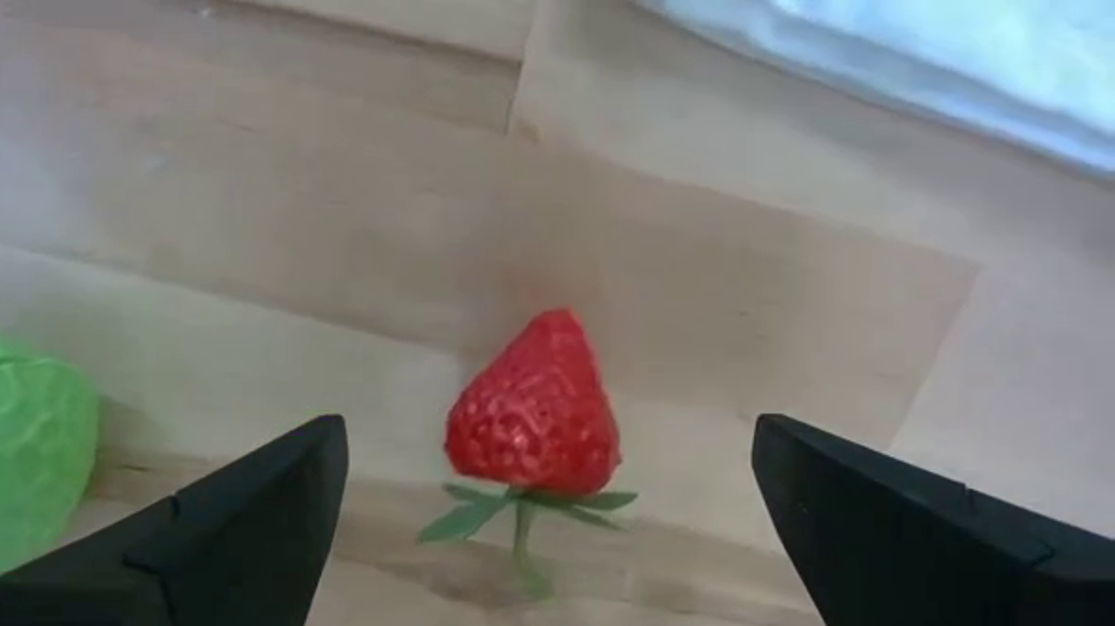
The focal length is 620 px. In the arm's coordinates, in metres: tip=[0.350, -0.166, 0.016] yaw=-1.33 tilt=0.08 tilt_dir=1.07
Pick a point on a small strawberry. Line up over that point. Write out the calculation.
Small strawberry: pixel (533, 423)
Spot straight below the gripper: (569, 441)
Error right in the image ~ -0.007 m
Error up in the image ~ 0.007 m
Image right, in the arm's axes = (cos(yaw), sin(yaw)) = (cos(-1.33), sin(-1.33)) = (0.238, -0.971)
Image up, in the arm's axes = (-sin(yaw), cos(yaw)) = (0.971, 0.238)
Move = error right * image right + error up * image up = -0.007 * (0.238, -0.971) + 0.007 * (0.971, 0.238) = (0.005, 0.008) m
Goal = tip + move = (0.350, -0.166) + (0.005, 0.008) = (0.355, -0.158) m
Distance to move = sqrt(0.005**2 + 0.008**2) = 0.009 m
Lined up before the move (within 0.02 m)? 0.009 < 0.02, so yes
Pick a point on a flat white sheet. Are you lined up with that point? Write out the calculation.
Flat white sheet: pixel (890, 55)
Spot straight below the gripper: (569, 441)
Error right in the image ~ 0.051 m
Error up in the image ~ 0.065 m
Image right, in the arm's axes = (cos(yaw), sin(yaw)) = (cos(-1.33), sin(-1.33)) = (0.238, -0.971)
Image up, in the arm's axes = (-sin(yaw), cos(yaw)) = (0.971, 0.238)
Move = error right * image right + error up * image up = 0.051 * (0.238, -0.971) + 0.065 * (0.971, 0.238) = (0.075, -0.034) m
Goal = tip + move = (0.350, -0.166) + (0.075, -0.034) = (0.425, -0.200) m
Distance to move = sqrt(0.075**2 + (-0.034)**2) = 0.082 m
Lined up (within 0.02 m)? 0.082 >= 0.02, so no
